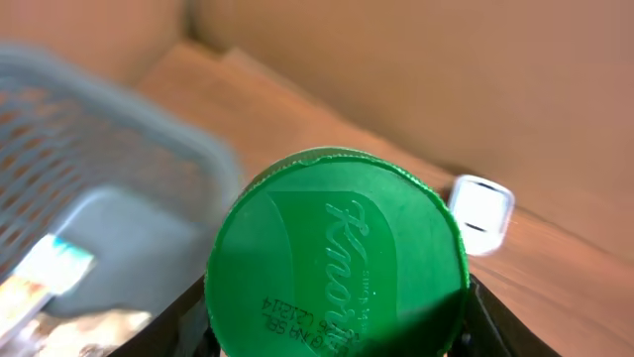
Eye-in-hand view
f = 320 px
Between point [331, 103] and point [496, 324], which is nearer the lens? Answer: point [496, 324]
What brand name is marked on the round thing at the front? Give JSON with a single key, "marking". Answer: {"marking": "Knorr"}
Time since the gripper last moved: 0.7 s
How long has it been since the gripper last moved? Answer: It has been 0.7 s since the gripper last moved.
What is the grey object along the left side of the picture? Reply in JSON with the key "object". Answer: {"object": "plastic basket"}
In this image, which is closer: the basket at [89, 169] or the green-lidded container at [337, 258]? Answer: green-lidded container
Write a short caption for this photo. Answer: Gripper holding a round green item
